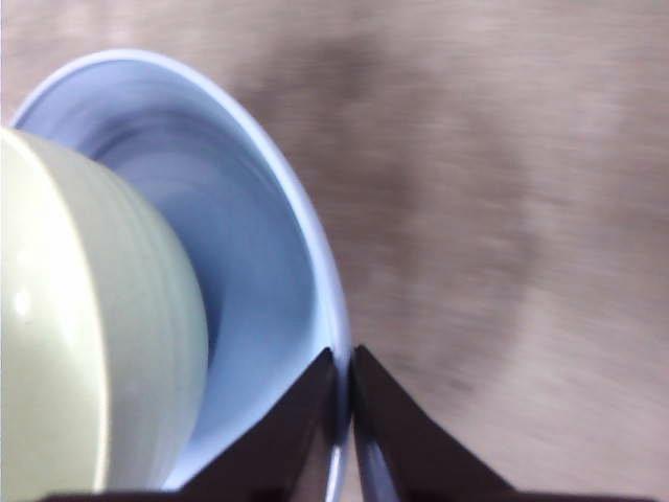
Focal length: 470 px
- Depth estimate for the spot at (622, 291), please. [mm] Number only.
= 169
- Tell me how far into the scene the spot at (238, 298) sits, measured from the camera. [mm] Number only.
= 148
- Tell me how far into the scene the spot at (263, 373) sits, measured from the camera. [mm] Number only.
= 141
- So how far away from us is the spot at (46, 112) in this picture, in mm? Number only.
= 158
